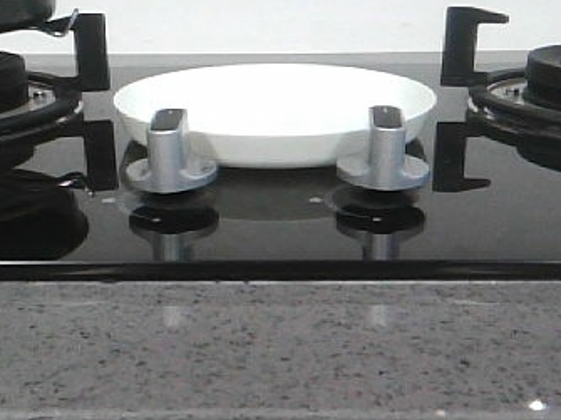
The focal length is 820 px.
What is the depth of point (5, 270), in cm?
31.4
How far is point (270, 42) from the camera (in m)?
0.783
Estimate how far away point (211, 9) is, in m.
0.774
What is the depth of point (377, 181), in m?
0.350
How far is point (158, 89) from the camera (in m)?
0.523
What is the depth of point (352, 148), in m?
0.401
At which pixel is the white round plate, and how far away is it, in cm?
(230, 102), 55.4 cm
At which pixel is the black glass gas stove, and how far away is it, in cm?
(47, 164), 83.6 cm
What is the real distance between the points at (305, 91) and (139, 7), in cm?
29.2
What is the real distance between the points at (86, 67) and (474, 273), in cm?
32.5
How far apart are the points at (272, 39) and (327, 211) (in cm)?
42.0
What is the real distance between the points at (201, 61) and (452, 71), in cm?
32.5
